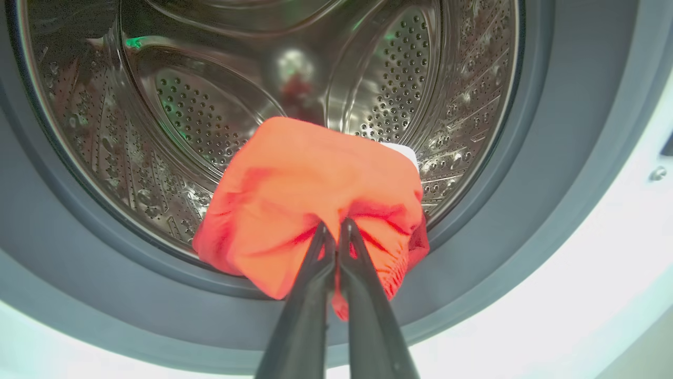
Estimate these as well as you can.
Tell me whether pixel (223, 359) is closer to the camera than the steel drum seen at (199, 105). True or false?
true
